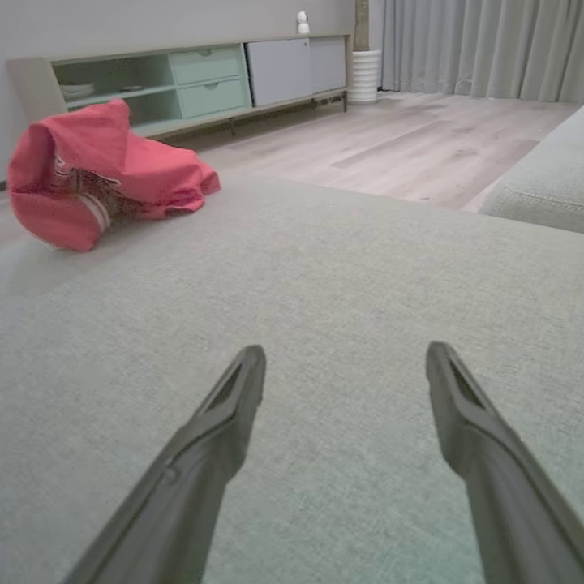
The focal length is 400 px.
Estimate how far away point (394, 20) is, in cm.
351.7
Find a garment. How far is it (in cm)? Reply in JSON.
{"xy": [102, 167], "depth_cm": 33.0}
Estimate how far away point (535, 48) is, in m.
3.03
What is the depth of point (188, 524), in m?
0.06
